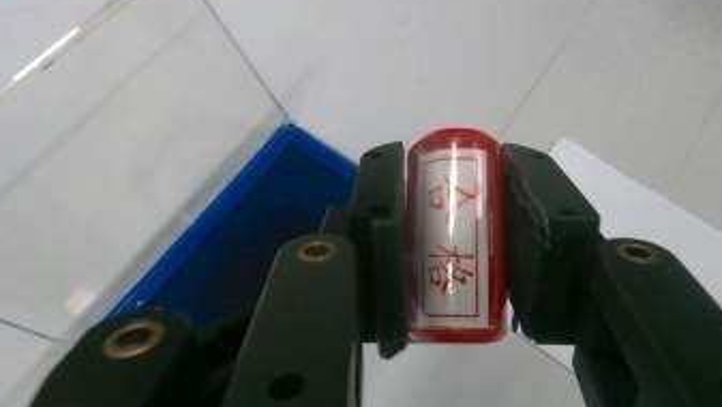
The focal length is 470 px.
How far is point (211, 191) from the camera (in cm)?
23.1
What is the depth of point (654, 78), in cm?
26.7
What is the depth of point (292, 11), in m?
0.272
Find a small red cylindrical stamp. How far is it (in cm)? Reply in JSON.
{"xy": [455, 200], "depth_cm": 10.2}
